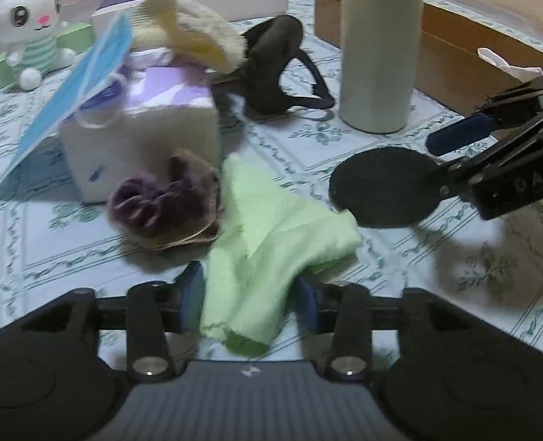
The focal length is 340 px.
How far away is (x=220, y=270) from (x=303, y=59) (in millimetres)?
201

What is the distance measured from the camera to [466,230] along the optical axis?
191mm

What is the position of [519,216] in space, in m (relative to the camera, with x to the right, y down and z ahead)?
(0.180, 0.002, 0.198)

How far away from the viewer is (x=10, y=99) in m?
0.34

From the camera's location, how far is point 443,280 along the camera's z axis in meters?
0.17

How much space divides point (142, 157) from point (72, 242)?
0.07 meters

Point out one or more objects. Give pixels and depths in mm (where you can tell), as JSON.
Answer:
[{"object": "brown open box", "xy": [463, 50]}, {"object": "tissue pack", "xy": [151, 127], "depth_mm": 177}, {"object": "blue face mask", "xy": [78, 91], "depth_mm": 162}, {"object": "purple scrunchie", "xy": [164, 208], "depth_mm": 155}, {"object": "cream mitt", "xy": [187, 32], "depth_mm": 173}, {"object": "tall cream bottle", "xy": [379, 23], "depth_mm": 208}]

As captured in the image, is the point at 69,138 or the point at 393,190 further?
the point at 393,190

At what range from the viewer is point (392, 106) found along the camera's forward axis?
0.26m

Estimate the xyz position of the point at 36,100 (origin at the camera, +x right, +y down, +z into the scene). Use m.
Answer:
(-0.292, -0.144, 0.328)

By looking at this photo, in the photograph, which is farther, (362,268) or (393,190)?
(393,190)

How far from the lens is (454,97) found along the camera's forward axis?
0.954 ft

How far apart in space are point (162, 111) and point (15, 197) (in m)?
0.15

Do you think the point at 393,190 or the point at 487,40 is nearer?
the point at 393,190

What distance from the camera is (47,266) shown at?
0.549ft

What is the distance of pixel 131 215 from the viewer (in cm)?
15.4

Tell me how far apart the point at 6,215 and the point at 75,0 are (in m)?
1.56

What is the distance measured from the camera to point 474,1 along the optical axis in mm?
1018
